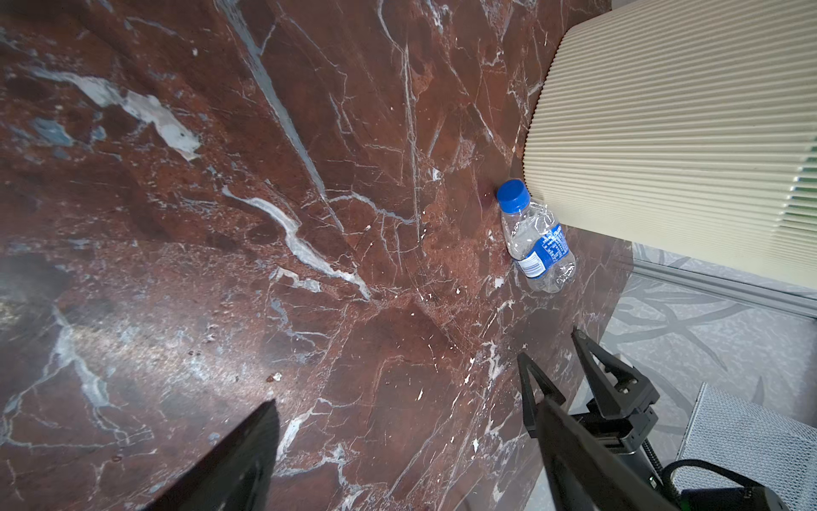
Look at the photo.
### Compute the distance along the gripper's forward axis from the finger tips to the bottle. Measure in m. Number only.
0.235

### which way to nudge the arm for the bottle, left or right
right

